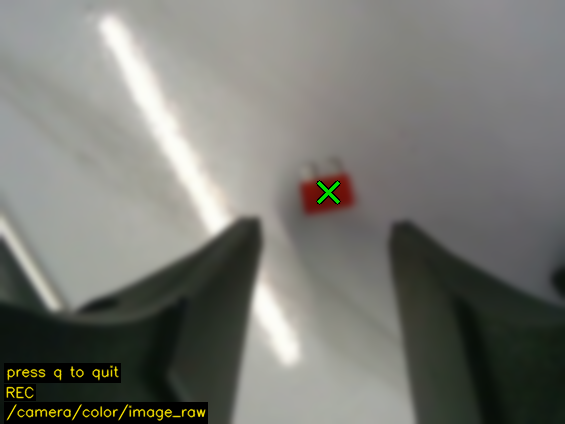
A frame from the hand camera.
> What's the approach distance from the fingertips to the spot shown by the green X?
2.0 centimetres
